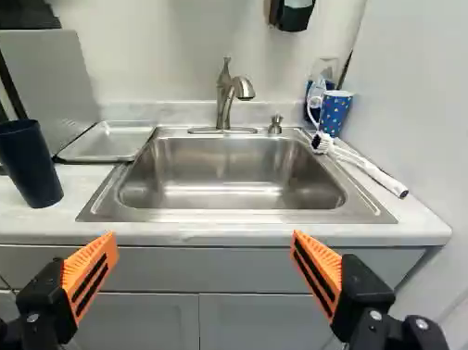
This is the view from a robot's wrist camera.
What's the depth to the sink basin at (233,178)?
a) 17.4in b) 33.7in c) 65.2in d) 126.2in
b
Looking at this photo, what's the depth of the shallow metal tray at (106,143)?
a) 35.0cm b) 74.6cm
b
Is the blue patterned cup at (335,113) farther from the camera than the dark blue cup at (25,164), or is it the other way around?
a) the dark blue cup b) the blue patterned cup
b
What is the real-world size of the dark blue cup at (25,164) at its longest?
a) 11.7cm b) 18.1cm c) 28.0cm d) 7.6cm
b
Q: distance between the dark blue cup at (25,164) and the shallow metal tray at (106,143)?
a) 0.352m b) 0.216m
a
